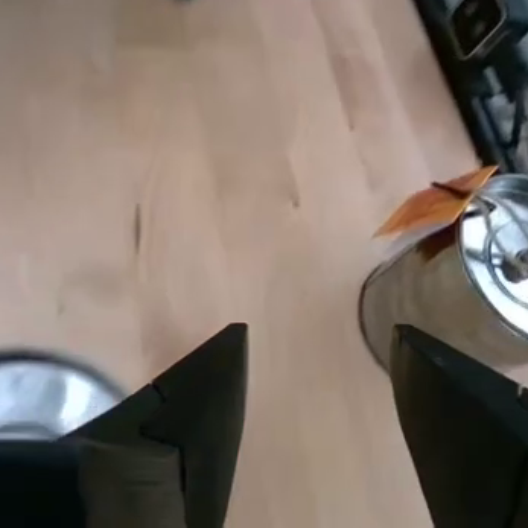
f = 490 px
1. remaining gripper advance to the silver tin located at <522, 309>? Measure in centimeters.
7.5
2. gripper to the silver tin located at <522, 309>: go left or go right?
right
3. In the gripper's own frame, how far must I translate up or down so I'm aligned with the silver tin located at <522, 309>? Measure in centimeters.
2.7 down
